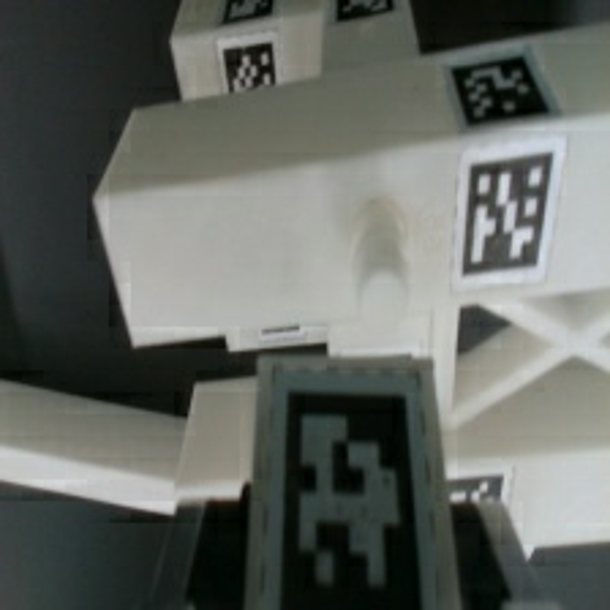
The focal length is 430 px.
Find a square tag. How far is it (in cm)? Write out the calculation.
Pixel: (507, 194)
Opposite edges: (459, 210), (554, 216)
Size in the image = sqrt((554 - 459)^2 + (216 - 210)^2) = 95 px
Real size: about 2.4 cm
Depth = focal length * real size / size in the image = 430 * 2.4 / 95 = 10.9 cm
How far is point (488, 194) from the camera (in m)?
0.108
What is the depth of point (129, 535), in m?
0.341
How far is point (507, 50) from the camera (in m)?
0.118
